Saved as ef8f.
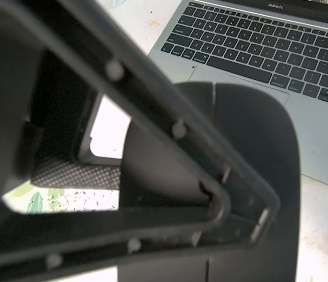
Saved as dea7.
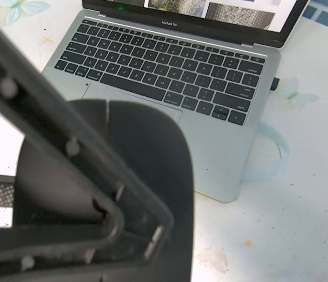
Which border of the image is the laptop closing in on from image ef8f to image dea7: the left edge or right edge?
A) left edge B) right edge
A

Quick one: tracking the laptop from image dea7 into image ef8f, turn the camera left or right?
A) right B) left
A

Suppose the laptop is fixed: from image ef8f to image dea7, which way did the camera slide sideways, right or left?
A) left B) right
B

